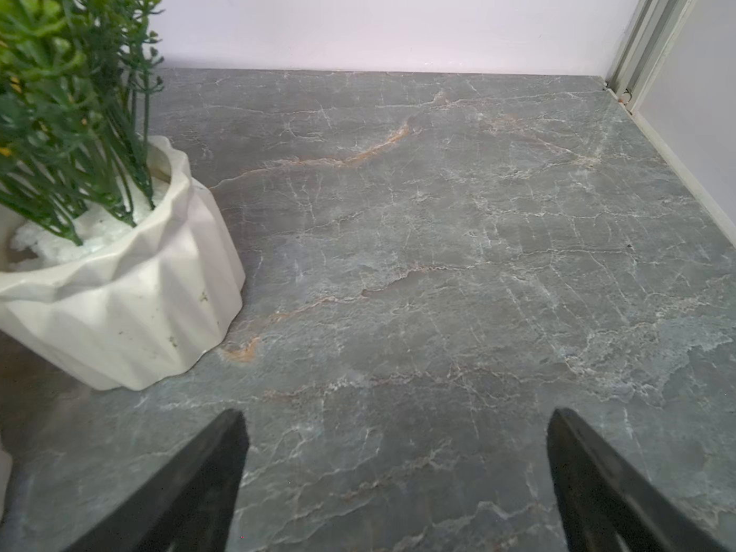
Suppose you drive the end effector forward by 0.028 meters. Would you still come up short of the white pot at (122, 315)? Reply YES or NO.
YES.
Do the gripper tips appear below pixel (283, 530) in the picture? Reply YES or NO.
NO.
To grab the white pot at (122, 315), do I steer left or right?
Left, that's it.
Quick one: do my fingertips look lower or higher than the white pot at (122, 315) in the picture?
In the picture, the fingertips appear lower than the white pot at (122, 315).
